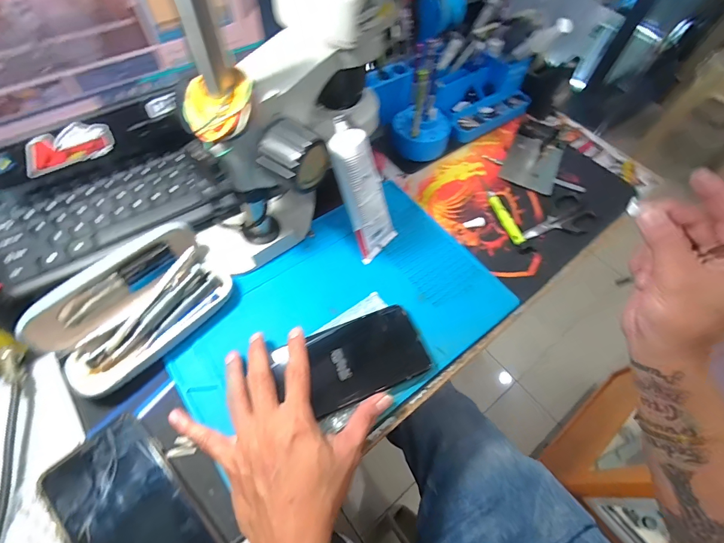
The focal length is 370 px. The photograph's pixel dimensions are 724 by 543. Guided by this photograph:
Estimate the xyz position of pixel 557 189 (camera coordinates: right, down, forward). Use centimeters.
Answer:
(27.0, -11.3, 50.6)

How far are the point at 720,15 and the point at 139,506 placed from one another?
2270mm

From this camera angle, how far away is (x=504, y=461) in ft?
1.54

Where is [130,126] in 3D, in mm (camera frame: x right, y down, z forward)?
(-229, -144, 364)

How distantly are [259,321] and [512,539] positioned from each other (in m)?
0.38

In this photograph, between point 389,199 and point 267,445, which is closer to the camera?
point 267,445

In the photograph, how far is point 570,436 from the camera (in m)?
0.88

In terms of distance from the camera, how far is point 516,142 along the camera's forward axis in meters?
0.55

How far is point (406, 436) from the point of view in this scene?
20.40 inches

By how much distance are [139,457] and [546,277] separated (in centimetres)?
45.1

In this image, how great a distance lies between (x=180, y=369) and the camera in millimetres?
351

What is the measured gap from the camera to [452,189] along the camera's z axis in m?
0.50

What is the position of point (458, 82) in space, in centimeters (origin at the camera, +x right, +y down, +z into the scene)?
(14.3, -28.0, 54.5)

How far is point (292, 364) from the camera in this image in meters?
0.32

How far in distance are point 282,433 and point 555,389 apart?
96.4 cm

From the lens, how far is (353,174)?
1.169 feet

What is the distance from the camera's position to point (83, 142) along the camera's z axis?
13.64 inches

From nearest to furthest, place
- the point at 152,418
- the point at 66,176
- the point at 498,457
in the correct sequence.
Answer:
1. the point at 152,418
2. the point at 66,176
3. the point at 498,457

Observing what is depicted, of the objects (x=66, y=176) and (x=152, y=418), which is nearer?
(x=152, y=418)

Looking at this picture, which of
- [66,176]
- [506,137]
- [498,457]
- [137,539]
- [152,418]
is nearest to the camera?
[137,539]

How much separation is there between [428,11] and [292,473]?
53.8 cm

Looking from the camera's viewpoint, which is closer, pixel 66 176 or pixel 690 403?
pixel 690 403

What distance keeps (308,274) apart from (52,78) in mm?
281
